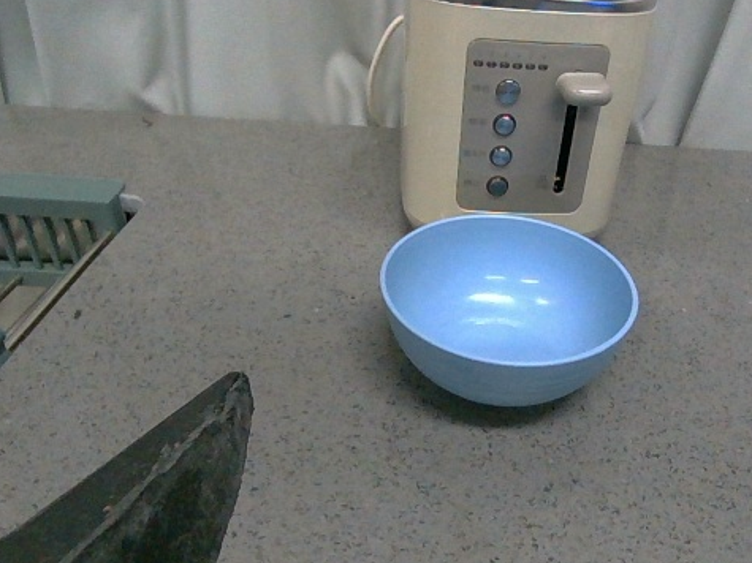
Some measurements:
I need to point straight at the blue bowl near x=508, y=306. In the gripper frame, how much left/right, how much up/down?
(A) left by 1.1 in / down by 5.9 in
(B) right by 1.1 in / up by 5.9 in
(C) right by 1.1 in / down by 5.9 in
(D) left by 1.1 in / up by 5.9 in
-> (C)
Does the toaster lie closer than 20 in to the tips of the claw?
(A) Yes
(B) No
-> (A)
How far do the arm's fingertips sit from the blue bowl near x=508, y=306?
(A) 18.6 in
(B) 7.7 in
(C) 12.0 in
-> (C)
